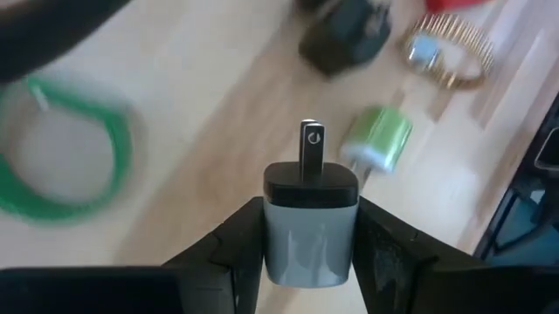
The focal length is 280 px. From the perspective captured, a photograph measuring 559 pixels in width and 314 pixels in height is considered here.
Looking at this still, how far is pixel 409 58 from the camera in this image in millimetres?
200

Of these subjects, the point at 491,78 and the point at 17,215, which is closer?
the point at 17,215

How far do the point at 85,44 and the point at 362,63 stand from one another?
0.137m

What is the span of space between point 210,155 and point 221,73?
46 millimetres

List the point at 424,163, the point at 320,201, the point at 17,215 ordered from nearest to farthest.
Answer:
the point at 320,201 → the point at 17,215 → the point at 424,163

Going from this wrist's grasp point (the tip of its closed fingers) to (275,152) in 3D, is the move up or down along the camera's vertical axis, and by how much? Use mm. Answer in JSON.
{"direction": "up", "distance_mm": 24}

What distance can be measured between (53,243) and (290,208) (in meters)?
0.129

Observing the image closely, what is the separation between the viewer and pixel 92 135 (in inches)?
5.49

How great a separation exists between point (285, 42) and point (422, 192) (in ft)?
0.480

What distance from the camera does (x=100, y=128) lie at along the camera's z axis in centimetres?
14.0

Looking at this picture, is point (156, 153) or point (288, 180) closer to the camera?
point (288, 180)

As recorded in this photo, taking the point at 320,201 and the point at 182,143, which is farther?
the point at 182,143

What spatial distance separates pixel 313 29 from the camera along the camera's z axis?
0.527ft

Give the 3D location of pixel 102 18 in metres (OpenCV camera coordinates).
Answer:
(-0.088, -0.070, 0.138)

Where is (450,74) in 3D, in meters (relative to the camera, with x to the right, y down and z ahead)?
(0.128, -0.065, 0.212)

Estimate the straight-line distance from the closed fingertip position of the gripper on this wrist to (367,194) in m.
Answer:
0.099

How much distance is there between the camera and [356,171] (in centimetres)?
19.1

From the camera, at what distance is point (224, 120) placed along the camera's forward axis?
0.161 metres

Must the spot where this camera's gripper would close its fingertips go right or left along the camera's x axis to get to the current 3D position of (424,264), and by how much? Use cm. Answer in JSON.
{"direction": "right", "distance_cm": 1.9}

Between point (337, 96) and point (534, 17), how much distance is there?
20.3 cm

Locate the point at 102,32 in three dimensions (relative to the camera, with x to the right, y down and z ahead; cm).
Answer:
(-8.8, -6.3, 13.8)

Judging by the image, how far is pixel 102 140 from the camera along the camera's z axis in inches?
5.55

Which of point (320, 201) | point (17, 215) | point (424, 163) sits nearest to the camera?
point (320, 201)

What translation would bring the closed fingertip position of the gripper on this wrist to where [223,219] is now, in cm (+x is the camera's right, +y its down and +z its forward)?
(-4.4, 1.5, 5.4)

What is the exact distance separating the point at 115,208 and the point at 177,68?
0.262 feet

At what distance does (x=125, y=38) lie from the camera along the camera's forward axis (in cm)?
14.2

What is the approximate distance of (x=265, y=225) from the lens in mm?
90
